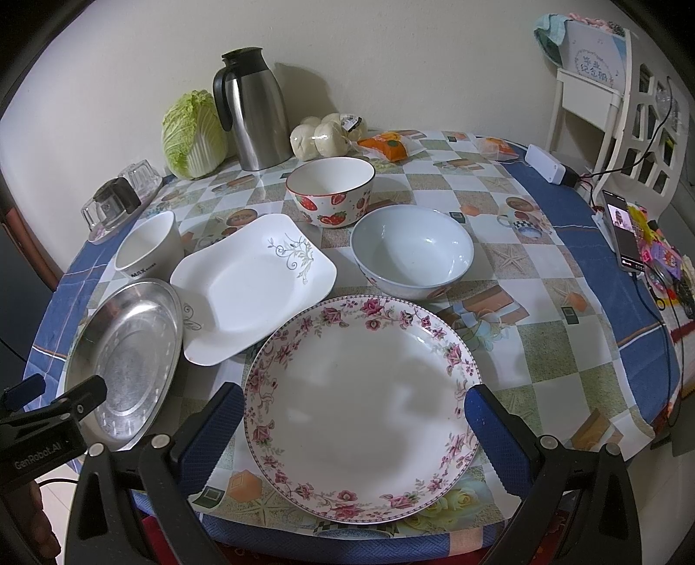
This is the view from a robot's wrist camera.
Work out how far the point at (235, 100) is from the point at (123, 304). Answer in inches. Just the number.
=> 16.2
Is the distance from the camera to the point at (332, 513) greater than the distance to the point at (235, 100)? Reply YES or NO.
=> NO
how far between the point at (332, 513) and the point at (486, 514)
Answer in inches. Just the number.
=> 4.4
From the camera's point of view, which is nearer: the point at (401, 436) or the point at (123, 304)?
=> point at (401, 436)
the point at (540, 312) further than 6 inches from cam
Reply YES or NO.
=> YES
